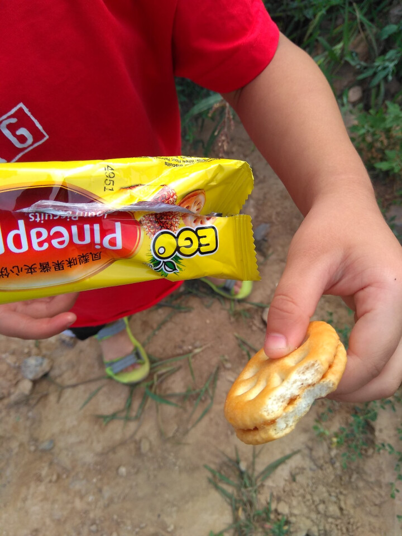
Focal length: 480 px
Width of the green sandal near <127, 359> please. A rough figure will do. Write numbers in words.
Seven centimetres
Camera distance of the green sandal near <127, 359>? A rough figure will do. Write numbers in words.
Eighty-three centimetres
